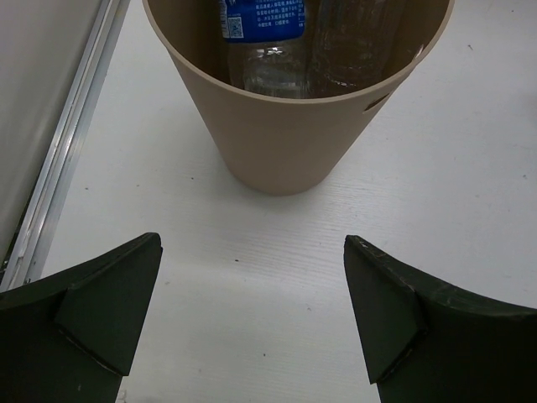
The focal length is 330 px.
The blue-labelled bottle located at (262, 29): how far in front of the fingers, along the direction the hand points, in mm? Roughly 152 millimetres.
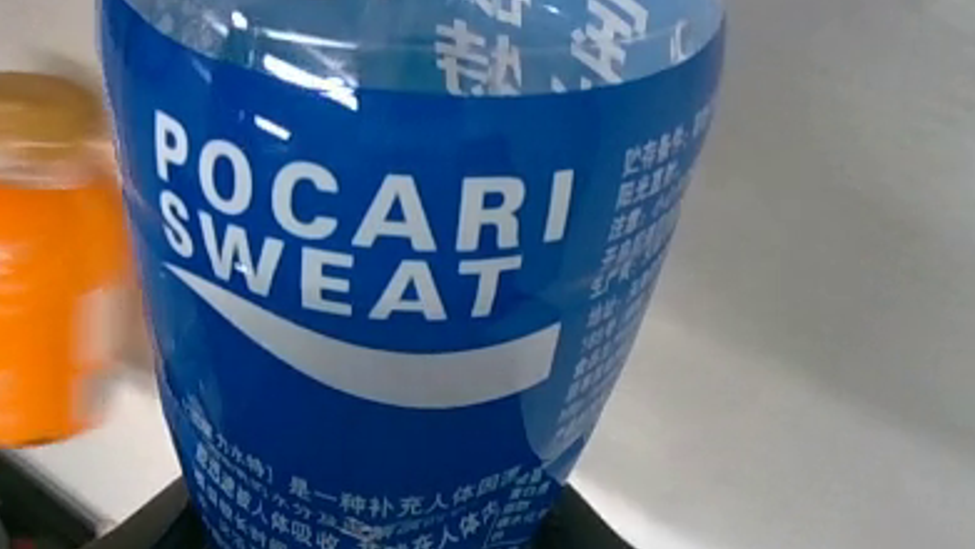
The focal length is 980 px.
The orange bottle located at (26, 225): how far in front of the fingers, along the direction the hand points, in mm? Roughly 145 millimetres.
